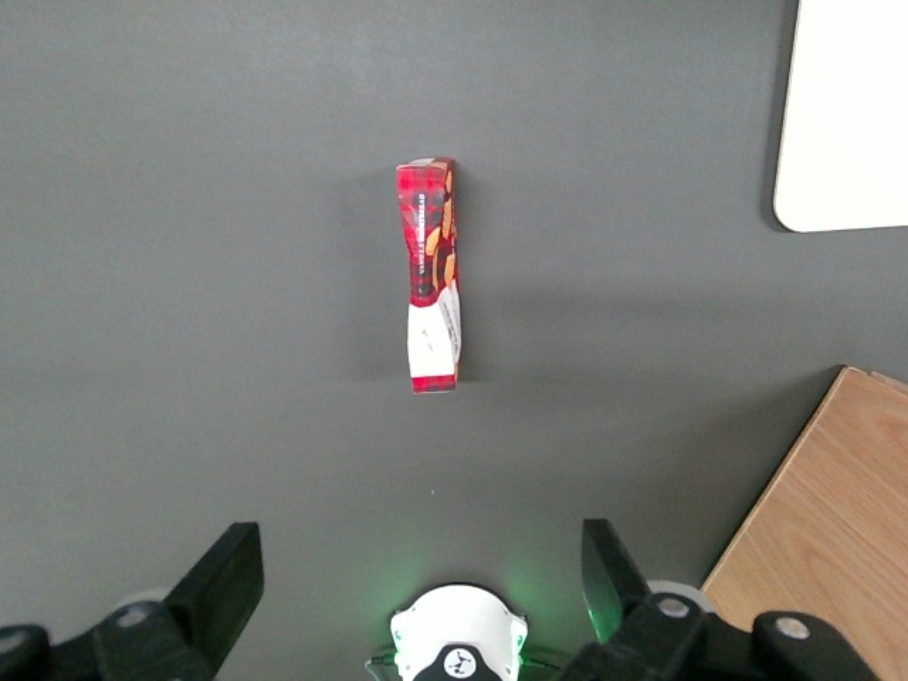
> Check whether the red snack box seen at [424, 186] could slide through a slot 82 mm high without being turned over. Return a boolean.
false
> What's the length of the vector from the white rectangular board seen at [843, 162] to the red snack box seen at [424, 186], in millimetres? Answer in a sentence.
Measured in 3D, the distance from the white rectangular board seen at [843, 162] to the red snack box seen at [424, 186] is 422 mm.
